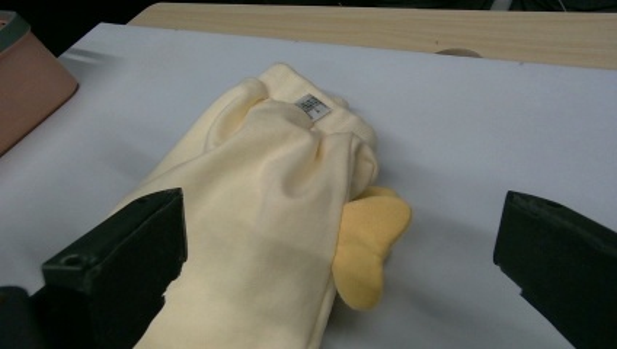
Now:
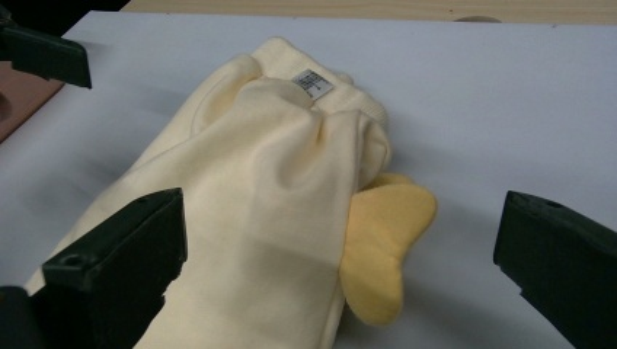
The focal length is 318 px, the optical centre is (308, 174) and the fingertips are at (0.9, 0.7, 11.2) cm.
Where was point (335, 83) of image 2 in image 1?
[332, 107]
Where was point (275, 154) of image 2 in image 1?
[281, 168]
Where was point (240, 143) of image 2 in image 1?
[250, 157]
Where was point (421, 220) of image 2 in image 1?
[398, 225]
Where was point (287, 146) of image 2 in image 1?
[291, 161]
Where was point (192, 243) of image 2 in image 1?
[206, 242]
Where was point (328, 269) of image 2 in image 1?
[323, 264]
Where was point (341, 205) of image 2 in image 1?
[335, 212]
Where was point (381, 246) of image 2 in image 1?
[367, 246]
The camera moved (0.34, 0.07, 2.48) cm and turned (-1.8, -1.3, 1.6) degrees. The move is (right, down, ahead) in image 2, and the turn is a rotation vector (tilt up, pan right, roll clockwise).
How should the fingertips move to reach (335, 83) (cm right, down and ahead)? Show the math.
In image 1: (332, 107)
Lens distortion: small
With the camera's turn undone = (332, 107) rotated by (1.8, 1.3, -1.6) degrees = (337, 96)
Disparity in y = 96 - 83 = 13 px
Pixels from centre = 96 - 174 = -78 px
Depth = (focal length * move down - pixels from centre * move ahead) / disparity = (318 * 0.07 - (-78) * 2.48) / 13 = (22.26 - (-193.44)) / 13 = 215.7 / 13 = 16.6 cm
Right of the camera = (x - centre x) * depth / focal length = (335 - 308) * 16.6 / 318 = 1.4 cm
Down from the camera = (y - centre y) * depth / focal length = (83 - 174) * 16.6 / 318 = -4.8 cm
From the fingertips = (right, down, depth) - fingertips = (1.4, -4.8, 16.6) - (0.9, 0.7, 11.2) = (0.5, -5.5, 5.4) cm
Between the fingers? no
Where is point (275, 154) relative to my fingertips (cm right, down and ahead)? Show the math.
In image 1: (281, 168)
Lens distortion: small
With the camera's turn undone = (281, 168) rotated by (1.8, 1.3, -1.6) degrees = (288, 159)
Disparity in x = 288 - 275 = 13 px
Pixels from centre = 288 - 308 = -20 px
Depth = (focal length * move right - pixels from centre * move ahead) / disparity = (318 * 0.34 - (-20) * 2.48) / 13 = (108.12 - (-49.6)) / 13 = 157.72 / 13 = 12.1 cm
Right of the camera = (x - centre x) * depth / focal length = (275 - 308) * 12.1 / 318 = -1.3 cm
Down from the camera = (y - centre y) * depth / focal length = (154 - 174) * 12.1 / 318 = -0.8 cm
From the fingertips = (right, down, depth) - fingertips = (-1.3, -0.8, 12.1) - (0.9, 0.7, 11.2) = (-2.2, -1.5, 0.9) cm
Between the fingers? maybe
